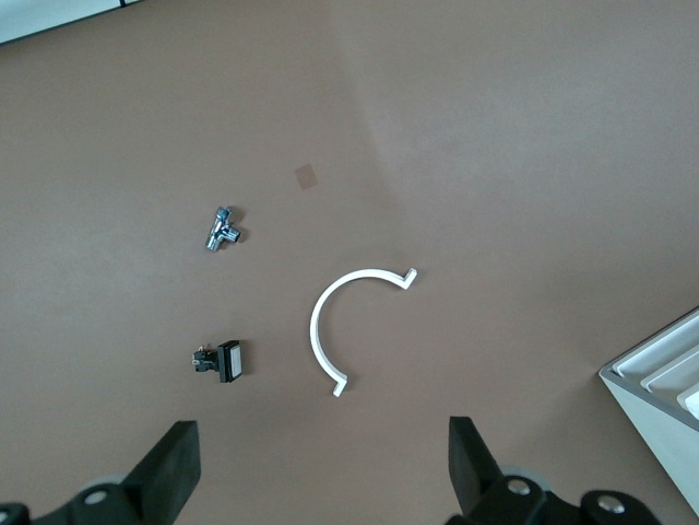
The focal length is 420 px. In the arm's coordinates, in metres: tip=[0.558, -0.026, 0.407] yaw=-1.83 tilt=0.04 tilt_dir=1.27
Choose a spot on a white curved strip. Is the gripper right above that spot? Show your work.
White curved strip: pixel (363, 273)
Going straight down, the gripper lands at: (357, 286)
Error right in the picture ≈ 0.009 m
Error up in the picture ≈ 0.018 m
Picture right, in the arm's axes = (cos(yaw), sin(yaw)) = (cos(-1.83), sin(-1.83)) = (-0.256, -0.967)
Picture up, in the arm's axes = (-sin(yaw), cos(yaw)) = (0.967, -0.256)
Move = error right · picture right + error up · picture up = 0.009 · (-0.256, -0.967) + 0.018 · (0.967, -0.256) = (0.015, -0.013) m
New position = tip + move = (0.558, -0.026) + (0.015, -0.013) = (0.573, -0.039) m
Distance to move = √(0.015² + (-0.013)²) = 0.01985 m
Lined up (within 0.02 m)? 0.01985 < 0.02, so yes
